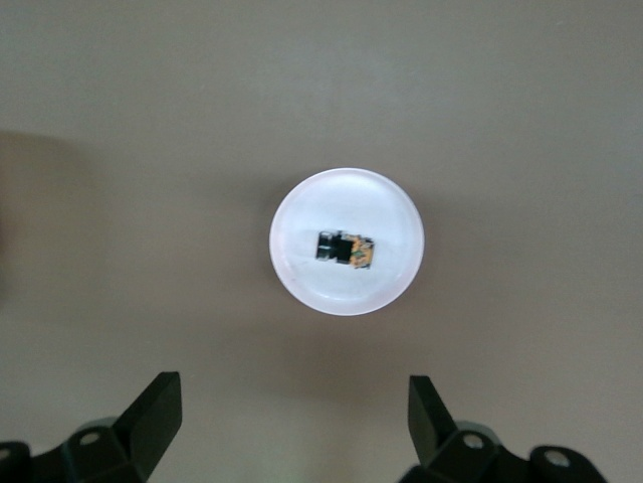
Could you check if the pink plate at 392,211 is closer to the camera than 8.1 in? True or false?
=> false
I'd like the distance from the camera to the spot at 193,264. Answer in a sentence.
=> Along the camera's viewing axis, the spot at 193,264 is 20 in out.
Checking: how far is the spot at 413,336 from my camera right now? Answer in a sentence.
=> The camera's distance to the spot at 413,336 comes out to 20 in.
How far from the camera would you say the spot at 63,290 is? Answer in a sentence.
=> The photo places the spot at 63,290 at a depth of 21 in.
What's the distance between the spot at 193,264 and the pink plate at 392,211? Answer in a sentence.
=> distance from the spot at 193,264 to the pink plate at 392,211 is roughly 10 in
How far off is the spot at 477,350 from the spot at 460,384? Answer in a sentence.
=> The spot at 477,350 lies at a distance from the spot at 460,384 of about 2 in.
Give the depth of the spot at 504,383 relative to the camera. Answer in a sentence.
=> Seen from the camera, the spot at 504,383 lies at a depth of 21 in.
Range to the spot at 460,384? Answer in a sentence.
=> In camera coordinates, the spot at 460,384 has a depth of 21 in.
